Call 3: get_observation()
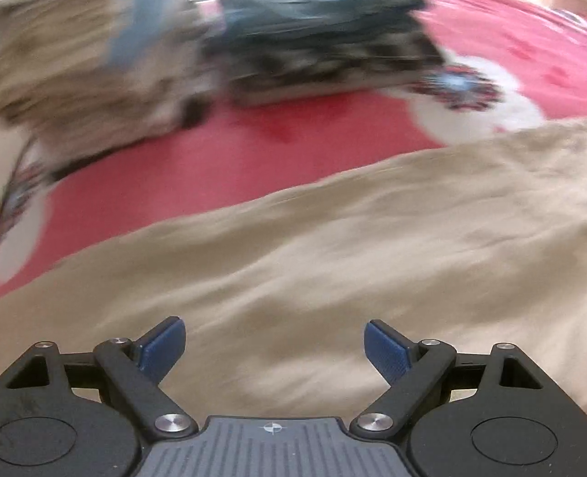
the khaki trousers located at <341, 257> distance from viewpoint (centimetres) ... 22.1
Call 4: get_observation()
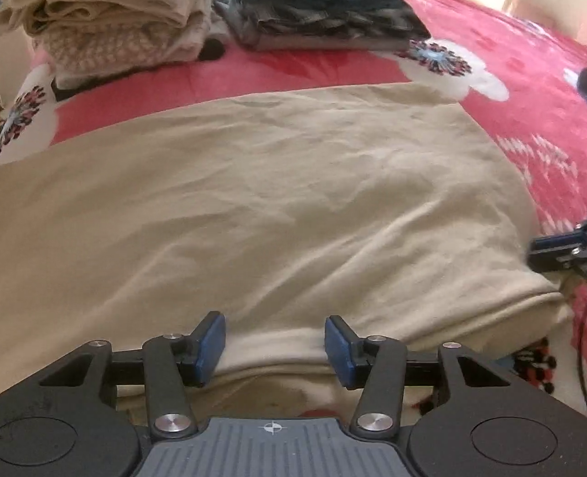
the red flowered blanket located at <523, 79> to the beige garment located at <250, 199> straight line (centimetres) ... 55.4
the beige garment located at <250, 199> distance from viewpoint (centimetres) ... 18.6
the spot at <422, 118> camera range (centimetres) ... 26.5
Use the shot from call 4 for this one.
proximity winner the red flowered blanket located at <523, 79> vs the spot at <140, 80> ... spot at <140, 80>
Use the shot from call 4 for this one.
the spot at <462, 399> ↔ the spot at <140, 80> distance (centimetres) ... 36.5
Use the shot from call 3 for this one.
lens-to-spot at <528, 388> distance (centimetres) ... 7.0
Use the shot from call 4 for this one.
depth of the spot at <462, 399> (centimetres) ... 6.5
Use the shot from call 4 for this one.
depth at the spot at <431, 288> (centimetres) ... 16.3
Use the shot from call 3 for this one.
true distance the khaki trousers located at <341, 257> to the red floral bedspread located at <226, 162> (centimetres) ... 14.3
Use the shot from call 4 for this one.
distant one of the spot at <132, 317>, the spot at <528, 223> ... spot at <528, 223>
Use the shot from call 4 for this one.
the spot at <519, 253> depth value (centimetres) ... 19.4
